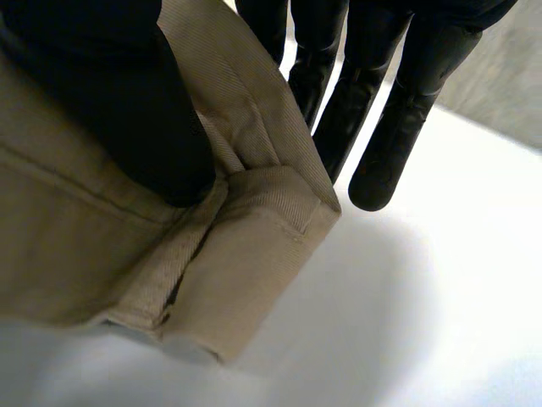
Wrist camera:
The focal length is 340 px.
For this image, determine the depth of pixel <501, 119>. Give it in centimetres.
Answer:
46.1 cm
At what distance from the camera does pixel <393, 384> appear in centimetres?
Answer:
16.8 cm
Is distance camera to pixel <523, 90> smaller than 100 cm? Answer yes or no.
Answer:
yes
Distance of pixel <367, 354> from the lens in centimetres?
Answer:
17.3 cm
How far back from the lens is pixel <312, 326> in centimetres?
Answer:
17.8 cm
